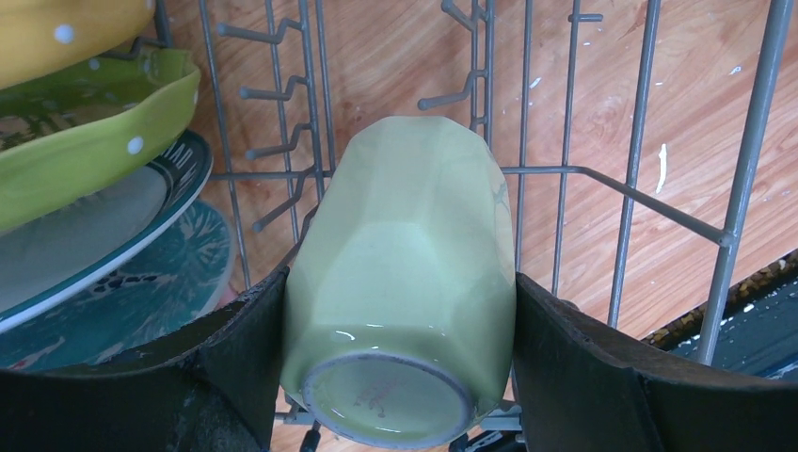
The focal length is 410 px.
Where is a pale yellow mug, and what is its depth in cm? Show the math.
Position in the image: (405, 217)
Edge pixels: (289, 273), (516, 290)
Size in pixels = sqrt((516 - 289)**2 + (290 - 273)**2) = 228 px
Actual size ~ 6.8 cm
Depth = focal length * actual size / size in pixels = 410 * 6.8 / 228 = 12.2 cm
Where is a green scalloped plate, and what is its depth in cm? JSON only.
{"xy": [84, 141], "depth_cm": 13.4}
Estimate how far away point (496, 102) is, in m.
0.271
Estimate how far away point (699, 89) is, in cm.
26.1
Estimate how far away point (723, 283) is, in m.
0.127
